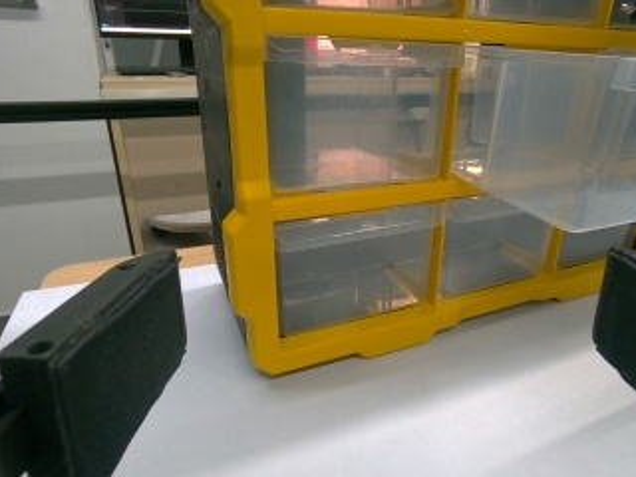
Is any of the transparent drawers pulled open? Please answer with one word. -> Yes
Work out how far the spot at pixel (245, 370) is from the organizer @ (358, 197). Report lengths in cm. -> 13.7 cm
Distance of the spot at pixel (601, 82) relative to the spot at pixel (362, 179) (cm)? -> 12.9 cm
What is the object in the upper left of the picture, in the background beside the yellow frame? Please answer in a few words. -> A computer monitor
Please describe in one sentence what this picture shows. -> A yellow-framed organizer with transparent drawers, one of them pulled open, stands on a white surface between two dark gripper fingers.
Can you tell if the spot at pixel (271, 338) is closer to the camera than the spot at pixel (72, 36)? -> Yes
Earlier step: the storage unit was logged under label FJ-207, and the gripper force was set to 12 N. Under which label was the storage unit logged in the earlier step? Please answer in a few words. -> Label FJ-207
